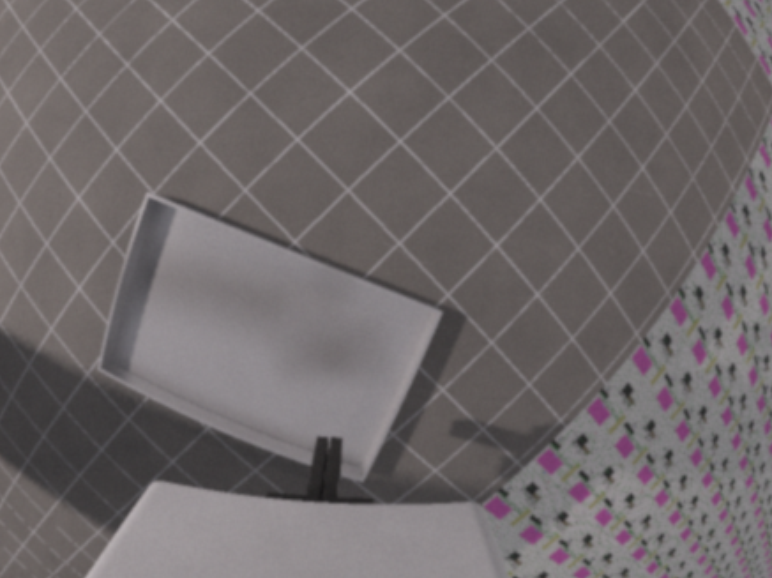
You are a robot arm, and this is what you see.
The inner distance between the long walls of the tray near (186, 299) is 3.8 inches.
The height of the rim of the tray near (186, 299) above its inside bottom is 0.5 inches.
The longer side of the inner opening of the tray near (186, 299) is 6.0 inches.
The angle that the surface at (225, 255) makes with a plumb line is 90 degrees.
